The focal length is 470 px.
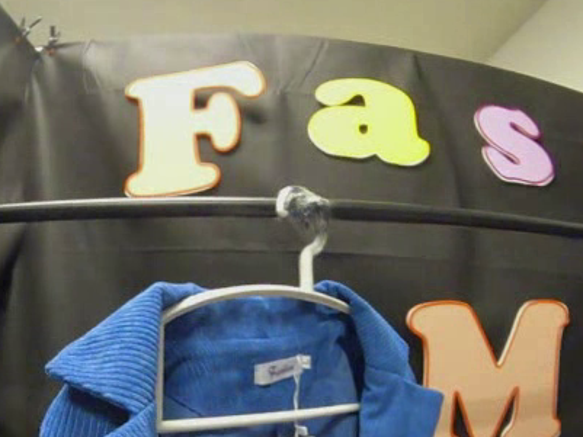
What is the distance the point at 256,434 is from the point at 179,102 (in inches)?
29.26

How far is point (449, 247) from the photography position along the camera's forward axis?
2.577 feet

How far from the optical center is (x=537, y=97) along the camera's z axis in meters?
1.03

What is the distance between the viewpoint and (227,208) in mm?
354

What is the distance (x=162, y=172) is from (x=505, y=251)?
0.64 meters

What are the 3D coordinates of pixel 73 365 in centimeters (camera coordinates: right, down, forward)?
(-9.0, 6.8, 16.9)

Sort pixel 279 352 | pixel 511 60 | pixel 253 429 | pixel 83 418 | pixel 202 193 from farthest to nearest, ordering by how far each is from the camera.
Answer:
pixel 511 60 → pixel 202 193 → pixel 279 352 → pixel 253 429 → pixel 83 418

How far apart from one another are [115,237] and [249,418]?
0.56 metres

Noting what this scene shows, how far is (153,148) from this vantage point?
2.658 ft

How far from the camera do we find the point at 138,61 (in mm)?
930

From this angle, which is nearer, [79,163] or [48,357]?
[48,357]

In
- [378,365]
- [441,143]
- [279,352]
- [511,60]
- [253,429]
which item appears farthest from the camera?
[511,60]

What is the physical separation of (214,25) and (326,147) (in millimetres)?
1614

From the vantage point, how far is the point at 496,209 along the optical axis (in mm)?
866

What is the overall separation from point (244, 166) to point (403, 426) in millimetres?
592

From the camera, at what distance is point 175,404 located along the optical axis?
0.749 feet

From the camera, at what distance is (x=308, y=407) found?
1.032 ft

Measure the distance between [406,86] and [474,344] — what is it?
605mm

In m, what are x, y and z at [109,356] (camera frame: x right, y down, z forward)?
(-0.076, 0.065, 0.177)

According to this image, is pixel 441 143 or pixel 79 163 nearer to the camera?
pixel 79 163

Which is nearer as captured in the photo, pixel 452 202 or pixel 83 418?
pixel 83 418

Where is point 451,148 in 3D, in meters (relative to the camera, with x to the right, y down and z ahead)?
(0.325, -0.171, 0.901)

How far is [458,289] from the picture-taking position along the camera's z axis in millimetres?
756
